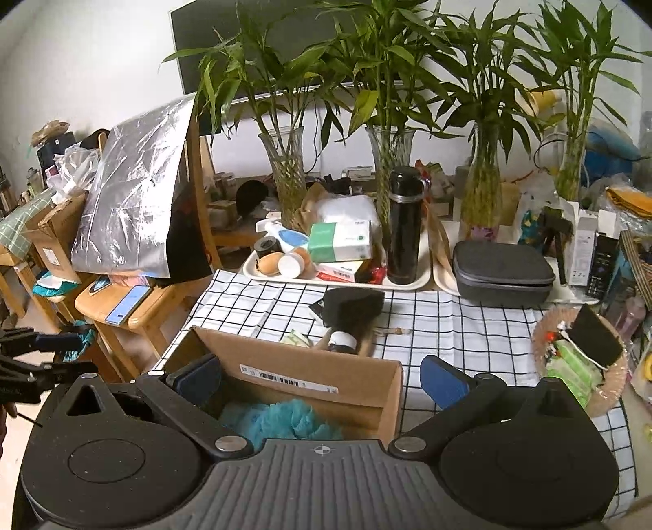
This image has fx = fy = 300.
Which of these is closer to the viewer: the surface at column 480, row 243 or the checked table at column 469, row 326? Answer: the checked table at column 469, row 326
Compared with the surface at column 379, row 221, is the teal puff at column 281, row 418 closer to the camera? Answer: yes
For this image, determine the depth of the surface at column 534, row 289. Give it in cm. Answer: 46.7cm
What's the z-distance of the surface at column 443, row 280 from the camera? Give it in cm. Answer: 60.7cm
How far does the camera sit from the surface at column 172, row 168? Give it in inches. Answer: 28.1in
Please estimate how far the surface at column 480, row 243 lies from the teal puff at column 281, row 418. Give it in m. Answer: 0.530m
